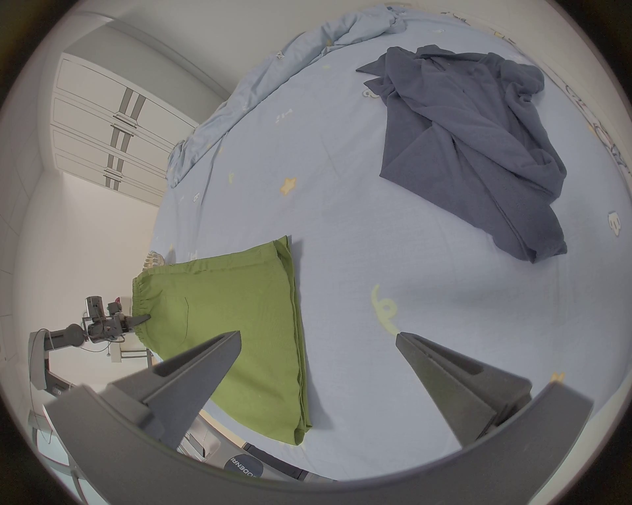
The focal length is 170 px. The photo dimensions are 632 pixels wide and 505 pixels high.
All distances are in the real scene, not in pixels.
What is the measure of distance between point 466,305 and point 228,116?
0.860 m

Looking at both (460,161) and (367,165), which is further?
(367,165)

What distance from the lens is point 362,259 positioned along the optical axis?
18.0cm

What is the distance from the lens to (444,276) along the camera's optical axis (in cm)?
13.4

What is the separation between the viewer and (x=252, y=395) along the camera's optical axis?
196 millimetres

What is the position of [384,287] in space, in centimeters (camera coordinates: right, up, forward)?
(6.9, -3.5, 16.1)

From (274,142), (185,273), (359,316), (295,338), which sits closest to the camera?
(359,316)

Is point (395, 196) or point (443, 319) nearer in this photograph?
point (443, 319)

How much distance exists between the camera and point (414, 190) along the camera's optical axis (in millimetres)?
161

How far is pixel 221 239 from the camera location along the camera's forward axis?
13.30 inches

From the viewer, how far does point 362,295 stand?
0.171m

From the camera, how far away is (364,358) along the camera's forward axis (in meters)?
0.153

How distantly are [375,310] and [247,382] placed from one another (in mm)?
223

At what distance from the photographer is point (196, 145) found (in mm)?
639

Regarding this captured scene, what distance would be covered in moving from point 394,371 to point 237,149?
0.581 meters

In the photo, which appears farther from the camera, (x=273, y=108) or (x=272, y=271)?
(x=273, y=108)

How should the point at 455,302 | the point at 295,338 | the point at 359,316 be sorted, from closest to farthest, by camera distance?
1. the point at 455,302
2. the point at 359,316
3. the point at 295,338

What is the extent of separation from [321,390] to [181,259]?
0.529m

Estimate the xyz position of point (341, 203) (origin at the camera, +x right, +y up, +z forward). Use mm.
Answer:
(33, 62, 208)

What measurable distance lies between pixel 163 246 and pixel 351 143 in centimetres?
89.7

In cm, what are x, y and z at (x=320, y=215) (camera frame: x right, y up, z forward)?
(0.6, 4.9, 22.1)

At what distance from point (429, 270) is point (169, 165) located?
1443 millimetres

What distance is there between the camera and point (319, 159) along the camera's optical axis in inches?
9.67
